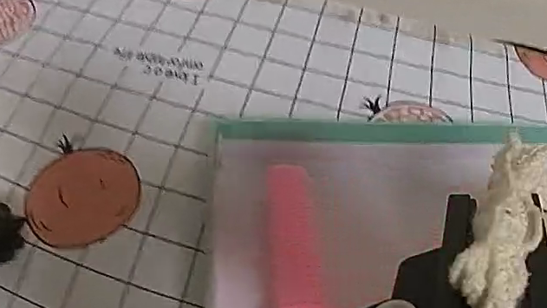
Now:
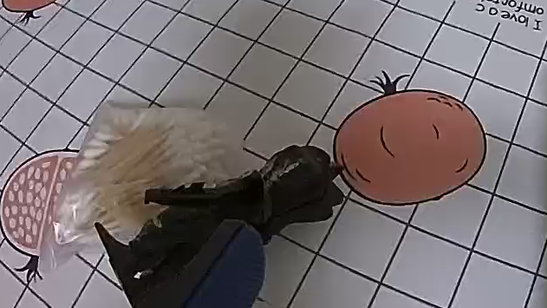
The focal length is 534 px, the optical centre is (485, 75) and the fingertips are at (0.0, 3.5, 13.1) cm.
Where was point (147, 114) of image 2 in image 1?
out of view
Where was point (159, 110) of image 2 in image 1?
out of view
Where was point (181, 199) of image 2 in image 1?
out of view
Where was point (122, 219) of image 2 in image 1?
out of view
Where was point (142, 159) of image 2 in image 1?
out of view
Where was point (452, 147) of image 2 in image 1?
[113, 195]
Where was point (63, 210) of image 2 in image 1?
out of view
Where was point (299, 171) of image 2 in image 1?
out of view
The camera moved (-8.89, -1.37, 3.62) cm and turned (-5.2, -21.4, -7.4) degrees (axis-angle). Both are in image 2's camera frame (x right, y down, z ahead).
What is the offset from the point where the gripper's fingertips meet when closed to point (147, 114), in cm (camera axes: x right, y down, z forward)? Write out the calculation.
Match in image 1: out of view, so can't triangulate
Depth by eye ≈ 20.6 cm
Right of the camera ≈ -15.3 cm
Down from the camera ≈ 1.8 cm
Offset = (right, down, depth) - fingertips = (-15.3, 1.8, 20.6) - (0.0, 3.5, 13.1) = (-15.3, -1.7, 7.5) cm
Would the fingertips close on that exact spot? no
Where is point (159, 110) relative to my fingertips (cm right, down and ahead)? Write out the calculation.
Match in image 1: out of view, so can't triangulate
Depth by eye ≈ 20.7 cm
Right of the camera ≈ -14.6 cm
Down from the camera ≈ 1.6 cm
Offset = (right, down, depth) - fingertips = (-14.6, 1.6, 20.7) - (0.0, 3.5, 13.1) = (-14.6, -1.9, 7.6) cm
Would the fingertips close on that exact spot? no
